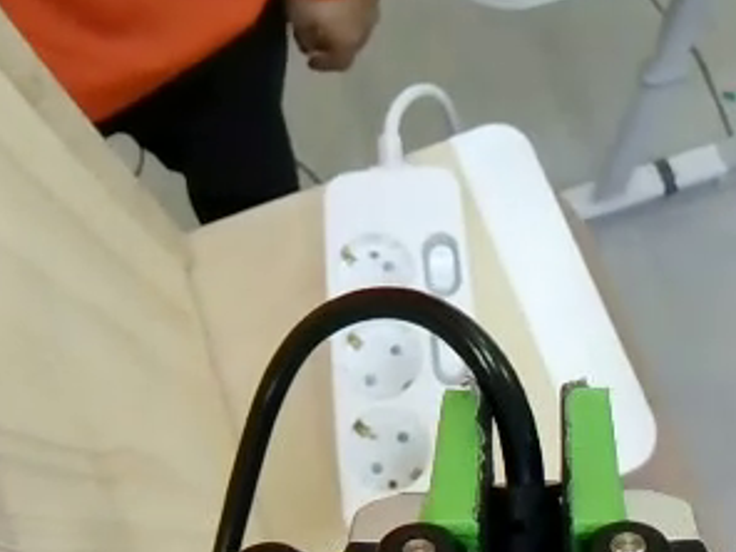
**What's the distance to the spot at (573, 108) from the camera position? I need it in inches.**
59 inches

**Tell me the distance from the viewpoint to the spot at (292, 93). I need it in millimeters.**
1559 millimeters

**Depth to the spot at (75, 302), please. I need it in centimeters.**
27 centimeters

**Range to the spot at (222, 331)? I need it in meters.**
0.47 meters

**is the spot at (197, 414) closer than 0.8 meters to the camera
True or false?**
true

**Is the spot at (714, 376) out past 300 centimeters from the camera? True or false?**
false

